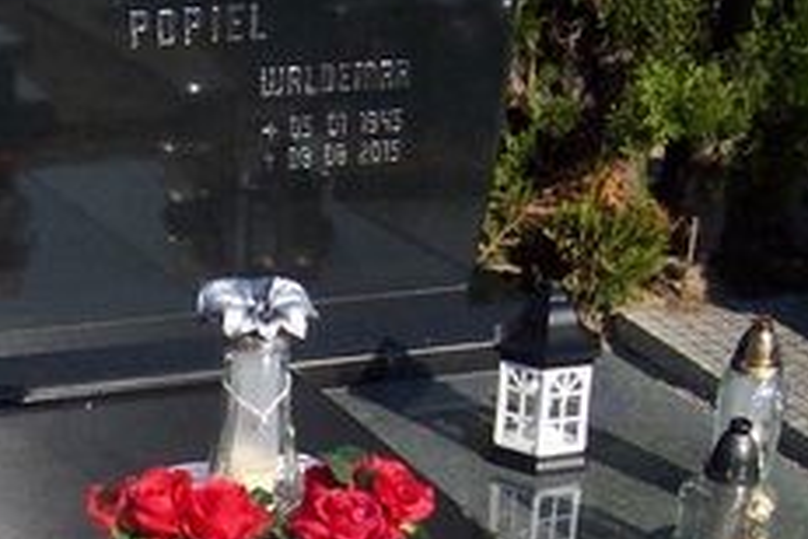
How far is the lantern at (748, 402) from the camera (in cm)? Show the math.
Opposite edges: (762, 316), (771, 474)
Actual size ≈ 23.7 cm
Size in the image = √((771 − 762)² + (474 − 316)²) = 158 px
Focal length ≈ 2130 px
Depth = focal length × actual size ÷ size in the image = 2130 × 23.7 ÷ 158 = 319.5 cm
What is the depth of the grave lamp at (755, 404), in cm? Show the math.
Opposite edges: (760, 316), (771, 480)
Actual size ≈ 24.6 cm
Size in the image = √((771 − 760)² + (480 − 316)²) = 164 px
Depth = focal length × actual size ÷ size in the image = 2130 × 24.6 ÷ 164 = 319.5 cm
